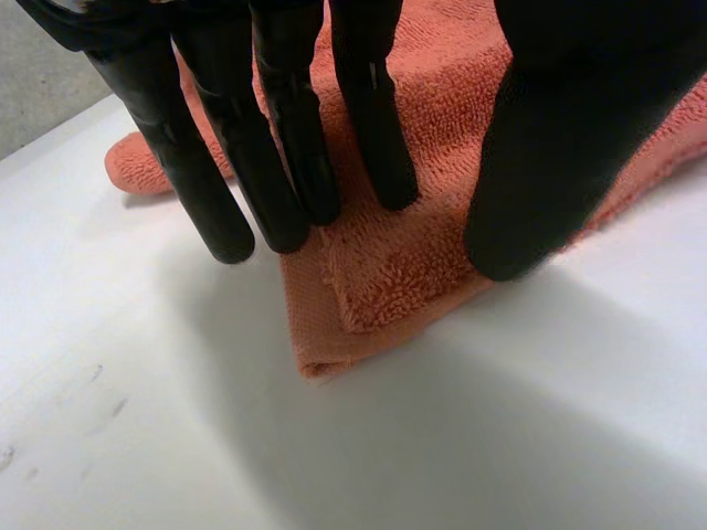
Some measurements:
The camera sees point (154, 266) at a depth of 7.3 inches.
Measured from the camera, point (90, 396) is 5.5 inches away.
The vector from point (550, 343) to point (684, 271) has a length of 1.6 inches.
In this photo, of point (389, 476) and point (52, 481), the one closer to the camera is point (389, 476).
